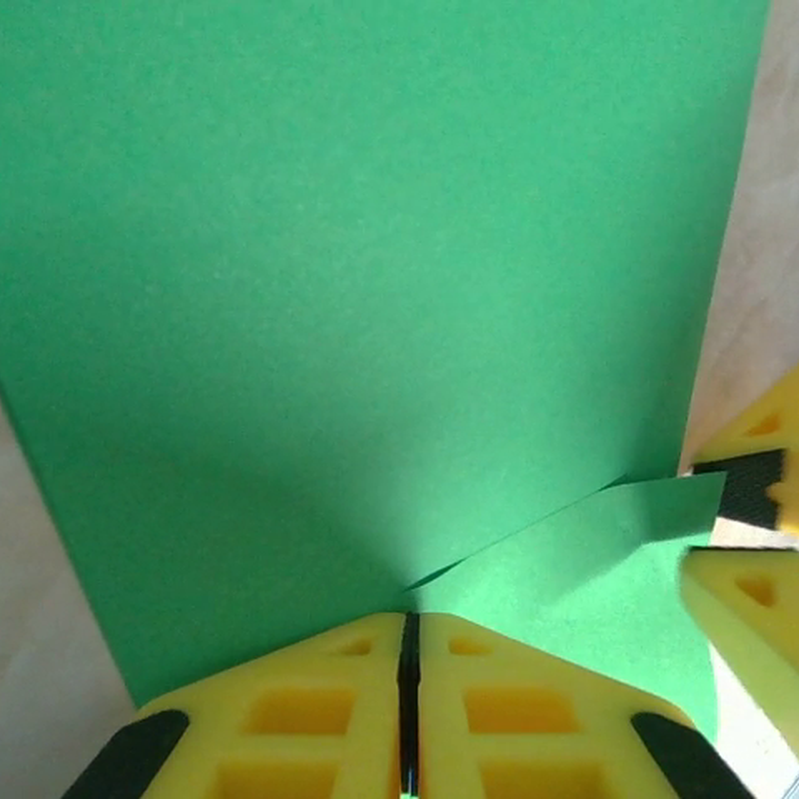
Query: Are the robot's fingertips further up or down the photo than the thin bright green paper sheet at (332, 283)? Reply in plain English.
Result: In the photo, the robot's fingertips appear further down.
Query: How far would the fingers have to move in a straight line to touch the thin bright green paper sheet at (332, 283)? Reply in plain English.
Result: From the fingertips, the distance to the thin bright green paper sheet at (332, 283) comes to 2.1 inches.
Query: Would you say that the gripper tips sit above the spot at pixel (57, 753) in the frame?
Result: Yes.
